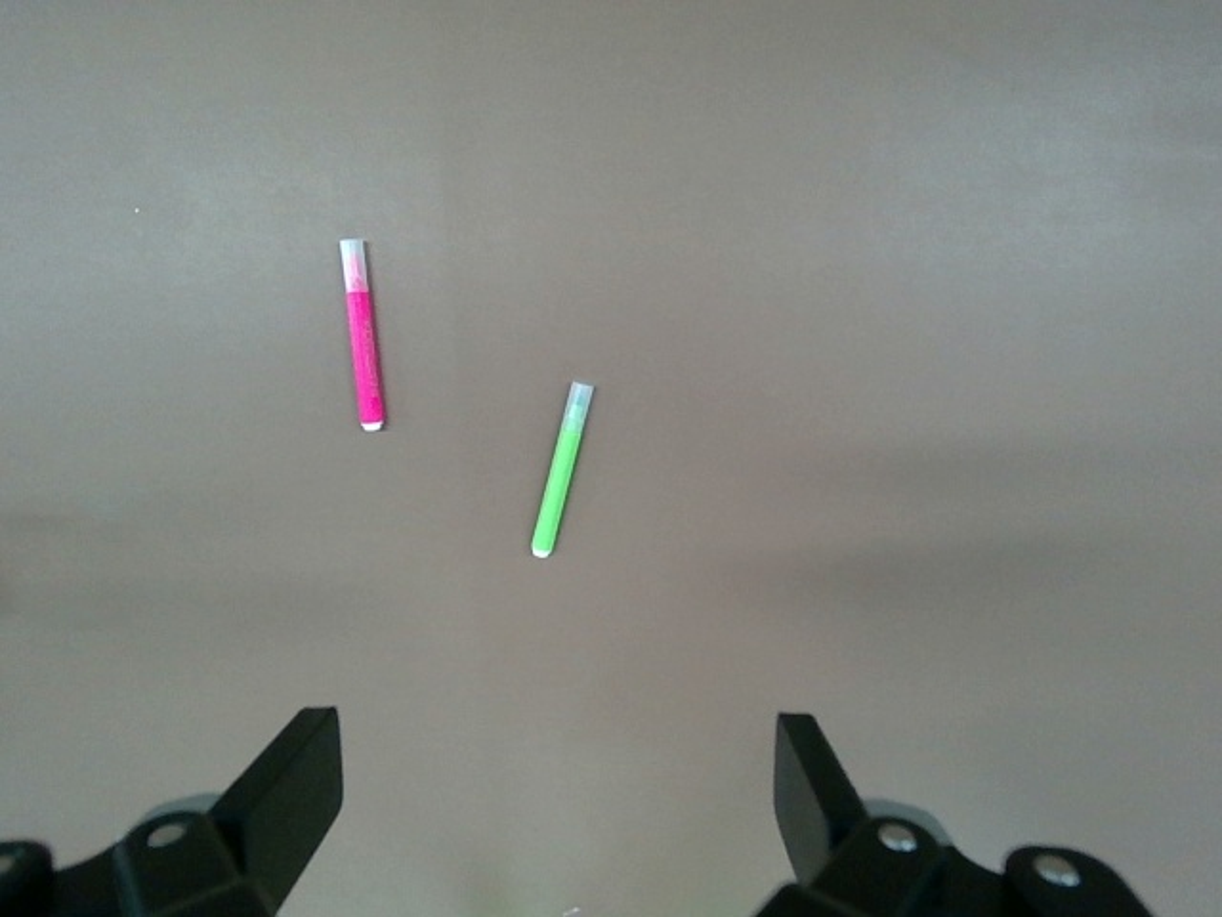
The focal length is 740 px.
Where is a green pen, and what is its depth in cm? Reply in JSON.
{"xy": [558, 472], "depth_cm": 53.9}
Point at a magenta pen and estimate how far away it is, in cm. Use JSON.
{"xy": [359, 335], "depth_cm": 51.6}
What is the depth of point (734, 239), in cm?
51.2
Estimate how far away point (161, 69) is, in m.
0.49
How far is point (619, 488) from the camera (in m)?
0.55
